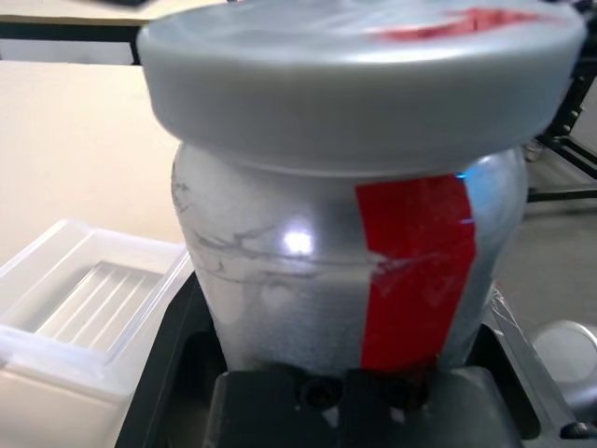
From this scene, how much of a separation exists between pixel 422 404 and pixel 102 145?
1.522 feet

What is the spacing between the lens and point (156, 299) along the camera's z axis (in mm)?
253

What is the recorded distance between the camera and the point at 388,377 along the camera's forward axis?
0.213 ft

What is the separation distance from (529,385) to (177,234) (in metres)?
0.288

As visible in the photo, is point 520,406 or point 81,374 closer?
point 520,406

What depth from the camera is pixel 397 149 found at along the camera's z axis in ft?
0.165

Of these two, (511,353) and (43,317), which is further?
(43,317)

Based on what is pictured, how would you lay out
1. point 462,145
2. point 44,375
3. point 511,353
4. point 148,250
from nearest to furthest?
point 462,145, point 511,353, point 44,375, point 148,250

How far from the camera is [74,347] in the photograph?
218 millimetres

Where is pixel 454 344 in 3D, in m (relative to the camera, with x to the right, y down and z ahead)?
(0.029, 0.022, 0.068)

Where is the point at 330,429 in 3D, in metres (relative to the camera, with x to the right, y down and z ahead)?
(0.005, 0.032, 0.057)

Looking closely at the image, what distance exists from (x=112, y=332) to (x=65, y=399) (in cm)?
4.4

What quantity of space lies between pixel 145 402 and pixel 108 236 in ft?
0.886

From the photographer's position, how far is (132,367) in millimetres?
212

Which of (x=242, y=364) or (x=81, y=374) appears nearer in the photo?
(x=242, y=364)

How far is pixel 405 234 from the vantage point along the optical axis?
0.182 feet

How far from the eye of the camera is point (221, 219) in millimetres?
60

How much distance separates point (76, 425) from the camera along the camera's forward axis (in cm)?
18.8

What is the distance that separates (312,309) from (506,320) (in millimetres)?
47

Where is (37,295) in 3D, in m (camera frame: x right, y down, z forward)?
(-0.175, 0.046, 0.243)

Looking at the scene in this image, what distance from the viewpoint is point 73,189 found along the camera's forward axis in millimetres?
354

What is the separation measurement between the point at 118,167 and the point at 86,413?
0.885 feet

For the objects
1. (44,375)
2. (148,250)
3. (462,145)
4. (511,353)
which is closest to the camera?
(462,145)
